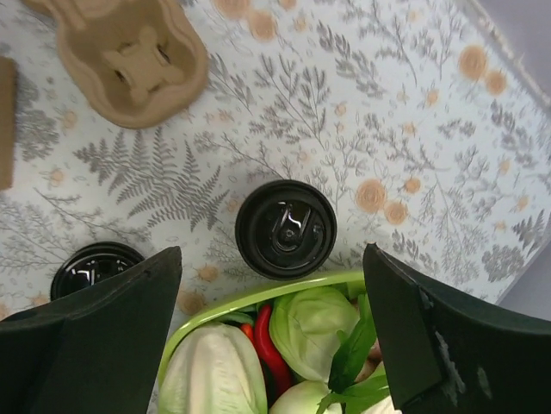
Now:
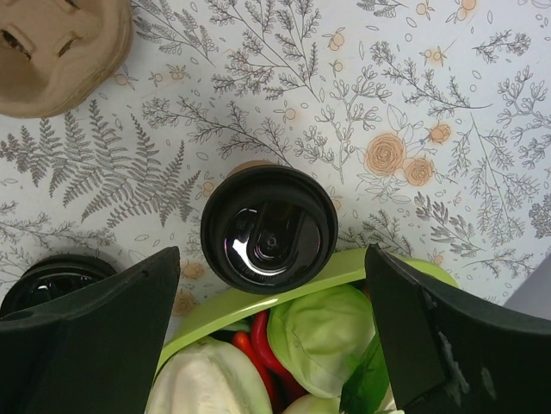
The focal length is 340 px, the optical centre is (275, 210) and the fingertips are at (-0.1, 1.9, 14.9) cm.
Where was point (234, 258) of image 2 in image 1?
[261, 244]
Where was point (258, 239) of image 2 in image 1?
[280, 230]
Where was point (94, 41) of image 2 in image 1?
[186, 84]
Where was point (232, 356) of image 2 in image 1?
[241, 338]
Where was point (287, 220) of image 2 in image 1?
[302, 218]
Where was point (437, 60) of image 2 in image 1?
[411, 132]
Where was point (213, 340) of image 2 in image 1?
[225, 324]
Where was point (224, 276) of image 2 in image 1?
[250, 258]
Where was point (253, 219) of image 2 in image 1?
[279, 214]
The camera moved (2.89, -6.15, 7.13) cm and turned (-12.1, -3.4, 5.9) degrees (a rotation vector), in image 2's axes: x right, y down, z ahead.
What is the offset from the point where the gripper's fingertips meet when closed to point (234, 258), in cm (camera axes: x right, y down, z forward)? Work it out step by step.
Match in image 1: (261, 244)
Lens distortion: small
Without the rotation = (261, 244) rotated by (12.1, 3.4, -5.9) degrees = (281, 172)
Disparity in y = 172 − 258 = -86 px
Pixels from centre = 172 − 210 = -38 px
Depth = (focal length × move down − pixels from centre × move ahead) ÷ disparity = (340 × (-6.15) − (-38) × 7.13) ÷ (-86) = (-2091 − (-270.94)) ÷ (-86) = -1820.06 ÷ (-86) = 21.2 cm
Right of the camera = (x − centre x) × depth ÷ focal length = (234 − 275) × 21.2 ÷ 340 = -2.6 cm
Down from the camera = (y − centre y) × depth ÷ focal length = (258 − 210) × 21.2 ÷ 340 = 3.0 cm
Offset = (right, down, depth) − fingertips = (-2.6, 3.0, 21.2) − (-0.1, 1.9, 14.9) = (-2.5, 1.1, 6.3) cm
Between the fingers? no
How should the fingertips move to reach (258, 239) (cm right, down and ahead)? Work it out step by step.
Match in image 1: (280, 230)
Lens distortion: small
Without the rotation = (280, 230) rotated by (12.1, 3.4, -5.9) degrees = (299, 156)
Disparity in y = 156 − 239 = -83 px
Pixels from centre = 156 − 210 = -54 px
Depth = (focal length × move down − pixels from centre × move ahead) ÷ disparity = (340 × (-6.15) − (-54) × 7.13) ÷ (-83) = (-2091 − (-385.02)) ÷ (-83) = -1705.98 ÷ (-83) = 20.6 cm
Right of the camera = (x − centre x) × depth ÷ focal length = (258 − 275) × 20.6 ÷ 340 = -1.0 cm
Down from the camera = (y − centre y) × depth ÷ focal length = (239 − 210) × 20.6 ÷ 340 = 1.8 cm
Offset = (right, down, depth) − fingertips = (-1.0, 1.8, 20.6) − (-0.1, 1.9, 14.9) = (-0.9, -0.1, 5.7) cm
Between the fingers? no
